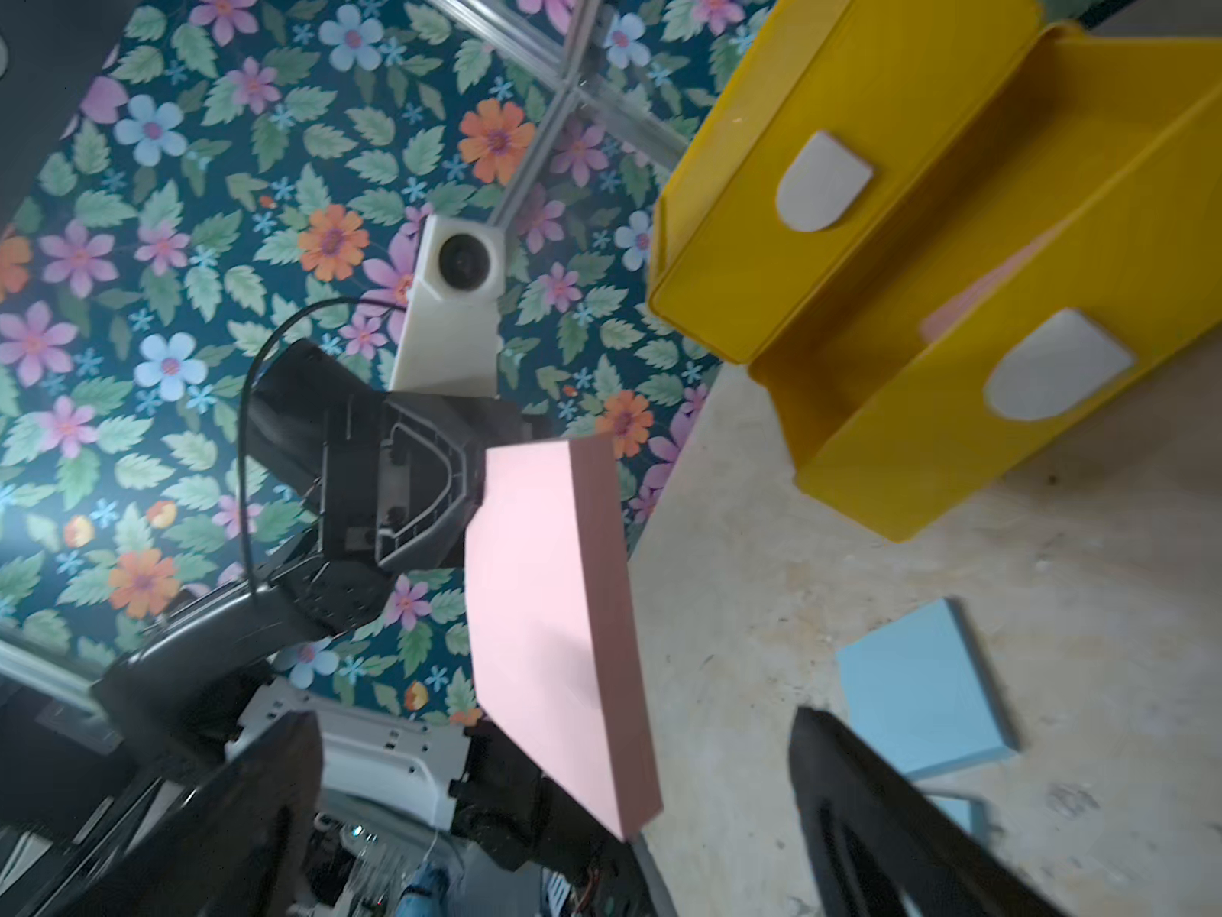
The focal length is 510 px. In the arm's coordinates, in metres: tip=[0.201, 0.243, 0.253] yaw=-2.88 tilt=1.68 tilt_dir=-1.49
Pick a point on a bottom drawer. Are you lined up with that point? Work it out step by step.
Bottom drawer: at (896, 444)
Spot straight below the gripper: (615, 778)
Error right in the image ≈ 0.094 m
Error up in the image ≈ 0.131 m
Image right, in the arm's axes = (cos(yaw), sin(yaw)) = (cos(-2.88), sin(-2.88)) = (-0.966, -0.259)
Image up, in the arm's axes = (-sin(yaw), cos(yaw)) = (0.259, -0.966)
Move = error right * image right + error up * image up = 0.094 * (-0.966, -0.259) + 0.131 * (0.259, -0.966) = (-0.057, -0.151) m
Goal = tip + move = (0.201, 0.243) + (-0.057, -0.151) = (0.144, 0.092) m
Length of the move = sqrt((-0.057)^2 + (-0.151)^2) = 0.161 m
Lined up (within 0.02 m)? 0.161 >= 0.02, so no
